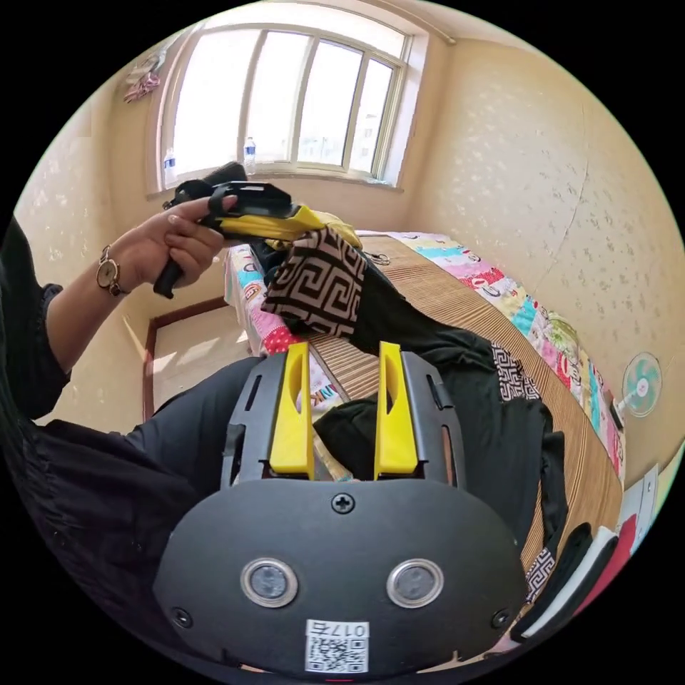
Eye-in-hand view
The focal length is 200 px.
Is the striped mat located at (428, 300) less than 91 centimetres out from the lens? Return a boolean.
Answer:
True
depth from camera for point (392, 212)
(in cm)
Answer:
153.9 centimetres.
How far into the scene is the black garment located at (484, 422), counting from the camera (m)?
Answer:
0.376 metres.
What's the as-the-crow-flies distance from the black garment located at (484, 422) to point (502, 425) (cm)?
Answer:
6.3 centimetres.
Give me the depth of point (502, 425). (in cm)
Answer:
37.3 centimetres.
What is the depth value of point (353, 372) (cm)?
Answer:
41.2 centimetres.
